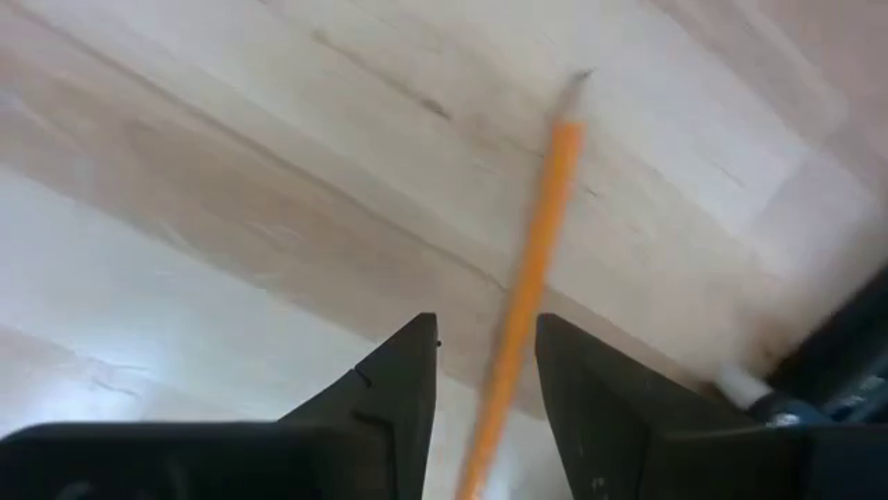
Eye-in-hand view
- Are you pointing at the orange pencil near 527,300 closely enough that the miss is under 30 mm?
(A) Yes
(B) No
- (A)
- How far off is the small white fitting near 744,382 from the hand's fingertips?
(A) 171 mm
(B) 109 mm
- (B)
- Along the approach direction, how far must the gripper still advance to reach the orange pencil near 527,300?
(A) 28 mm
(B) 14 mm
(C) 55 mm
- (A)
